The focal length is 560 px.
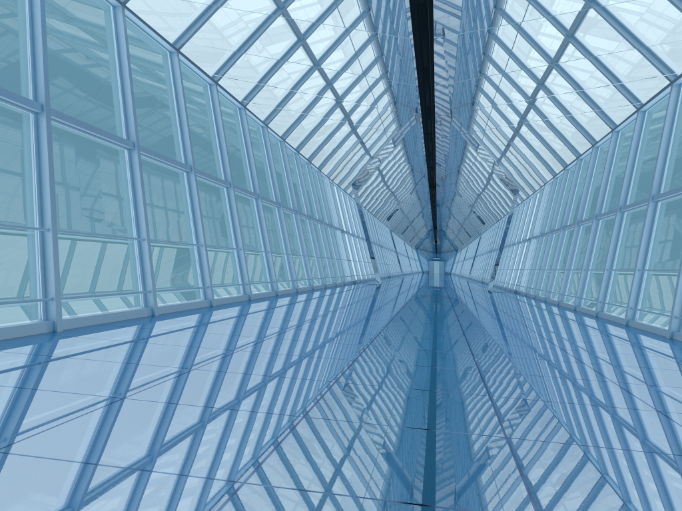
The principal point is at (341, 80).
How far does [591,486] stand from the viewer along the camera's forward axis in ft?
7.09

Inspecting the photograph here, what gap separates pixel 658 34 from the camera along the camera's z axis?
27.0 feet

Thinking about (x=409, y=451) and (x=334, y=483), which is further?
(x=409, y=451)

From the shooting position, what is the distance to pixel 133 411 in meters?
2.83

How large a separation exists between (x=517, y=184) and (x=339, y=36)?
17325 mm

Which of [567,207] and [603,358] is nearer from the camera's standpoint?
[603,358]

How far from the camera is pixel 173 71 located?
34.9 feet

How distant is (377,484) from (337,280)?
32.8 m

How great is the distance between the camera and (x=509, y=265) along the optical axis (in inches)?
937

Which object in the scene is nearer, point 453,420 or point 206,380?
point 453,420

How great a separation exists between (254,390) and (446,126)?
8875mm

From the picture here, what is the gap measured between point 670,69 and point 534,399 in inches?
328

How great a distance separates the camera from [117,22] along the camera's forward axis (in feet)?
28.8

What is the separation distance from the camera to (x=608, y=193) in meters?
27.1

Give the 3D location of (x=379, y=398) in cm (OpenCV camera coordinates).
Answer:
(24, 193, 341)

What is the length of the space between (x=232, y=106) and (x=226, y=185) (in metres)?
25.2

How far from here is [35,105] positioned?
20.0ft

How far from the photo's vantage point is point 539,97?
10661 millimetres

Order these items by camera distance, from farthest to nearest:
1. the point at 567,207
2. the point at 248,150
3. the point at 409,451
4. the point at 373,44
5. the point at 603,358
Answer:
the point at 567,207 > the point at 248,150 > the point at 373,44 > the point at 603,358 > the point at 409,451

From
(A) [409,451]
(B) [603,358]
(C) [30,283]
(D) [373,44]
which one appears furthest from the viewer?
(C) [30,283]

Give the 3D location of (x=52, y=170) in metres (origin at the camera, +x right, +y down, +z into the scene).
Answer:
(-3.06, 0.96, 5.98)

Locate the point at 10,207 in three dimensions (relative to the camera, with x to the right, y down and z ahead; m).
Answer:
(-24.29, 9.38, 41.51)

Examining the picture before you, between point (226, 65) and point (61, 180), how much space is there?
35.3 metres
